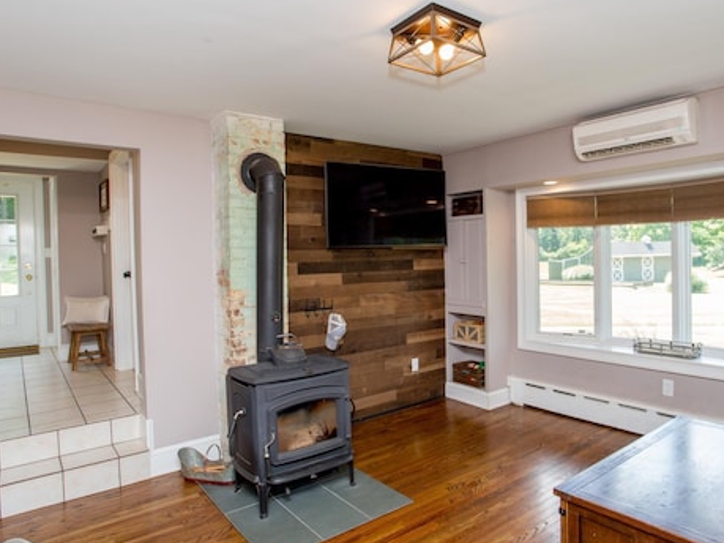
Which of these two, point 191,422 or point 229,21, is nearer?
point 229,21

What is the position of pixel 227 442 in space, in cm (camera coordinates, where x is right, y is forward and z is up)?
(-91, 357, -118)

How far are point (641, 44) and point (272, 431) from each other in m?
2.74

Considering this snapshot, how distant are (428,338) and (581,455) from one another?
1782mm

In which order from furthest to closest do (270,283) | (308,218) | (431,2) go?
1. (308,218)
2. (270,283)
3. (431,2)

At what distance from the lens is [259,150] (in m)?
3.52

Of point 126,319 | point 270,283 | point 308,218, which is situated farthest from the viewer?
point 126,319

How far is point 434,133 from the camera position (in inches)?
156

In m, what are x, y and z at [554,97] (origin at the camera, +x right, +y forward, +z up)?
(1.20, 3.00, 1.09)

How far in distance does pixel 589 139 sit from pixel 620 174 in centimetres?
51

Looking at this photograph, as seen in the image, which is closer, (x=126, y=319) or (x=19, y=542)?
(x=19, y=542)

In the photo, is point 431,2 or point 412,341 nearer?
point 431,2

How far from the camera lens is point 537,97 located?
118 inches

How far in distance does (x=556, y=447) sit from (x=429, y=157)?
2787 millimetres

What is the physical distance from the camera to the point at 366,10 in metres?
1.98

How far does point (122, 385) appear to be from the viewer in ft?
14.8

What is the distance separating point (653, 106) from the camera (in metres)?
2.94

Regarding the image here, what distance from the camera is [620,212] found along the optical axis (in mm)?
3731

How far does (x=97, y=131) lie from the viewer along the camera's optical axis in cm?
321

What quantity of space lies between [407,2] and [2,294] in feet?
19.7

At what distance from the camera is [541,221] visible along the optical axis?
430 centimetres

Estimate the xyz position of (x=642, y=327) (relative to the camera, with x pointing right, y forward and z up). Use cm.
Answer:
(224, 378, -45)

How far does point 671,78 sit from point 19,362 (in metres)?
6.33
